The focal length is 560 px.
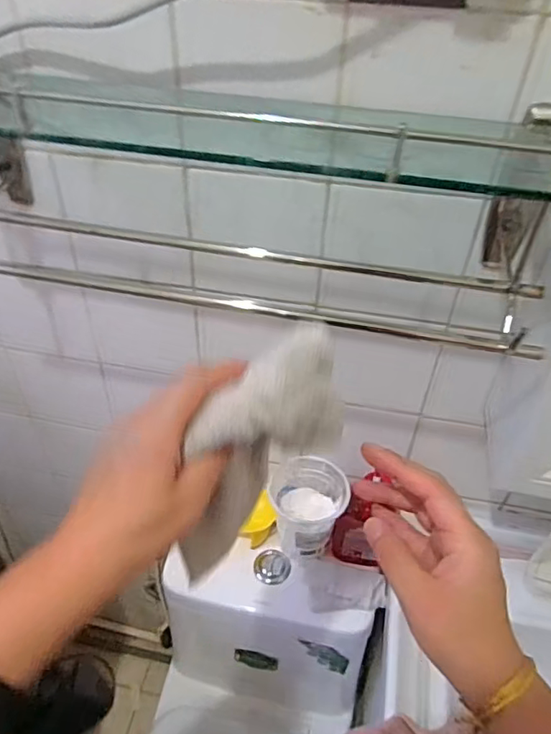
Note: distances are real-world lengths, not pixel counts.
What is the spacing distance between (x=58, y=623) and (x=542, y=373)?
464 mm

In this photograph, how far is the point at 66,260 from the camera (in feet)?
2.357

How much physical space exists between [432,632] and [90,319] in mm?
618

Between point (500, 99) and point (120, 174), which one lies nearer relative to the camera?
point (500, 99)

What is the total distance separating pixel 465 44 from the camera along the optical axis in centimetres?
47.5

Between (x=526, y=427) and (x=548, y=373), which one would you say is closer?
(x=548, y=373)

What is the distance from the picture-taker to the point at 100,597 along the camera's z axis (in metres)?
0.292

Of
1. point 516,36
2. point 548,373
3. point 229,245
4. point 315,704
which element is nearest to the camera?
point 516,36

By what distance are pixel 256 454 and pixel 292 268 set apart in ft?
1.094

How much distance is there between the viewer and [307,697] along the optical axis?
0.977m

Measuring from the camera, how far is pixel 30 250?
71.2cm

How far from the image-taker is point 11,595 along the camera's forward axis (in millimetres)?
282

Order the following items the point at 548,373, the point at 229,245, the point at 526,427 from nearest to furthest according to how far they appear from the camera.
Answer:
the point at 548,373 < the point at 526,427 < the point at 229,245

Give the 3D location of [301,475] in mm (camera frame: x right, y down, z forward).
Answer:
(41, 172, 886)

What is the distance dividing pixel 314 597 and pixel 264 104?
0.691 metres

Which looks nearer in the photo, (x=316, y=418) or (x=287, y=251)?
(x=316, y=418)

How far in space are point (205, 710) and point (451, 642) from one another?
2.660 ft

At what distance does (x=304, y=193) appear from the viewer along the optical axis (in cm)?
58.5

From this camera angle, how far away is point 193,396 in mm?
312

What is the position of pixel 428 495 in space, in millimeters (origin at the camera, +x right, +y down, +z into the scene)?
(94, 79, 342)

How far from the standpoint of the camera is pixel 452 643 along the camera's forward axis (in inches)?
12.56

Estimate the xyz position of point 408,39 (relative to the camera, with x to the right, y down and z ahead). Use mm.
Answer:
(112, -276, 482)

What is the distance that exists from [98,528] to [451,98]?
1.512 feet
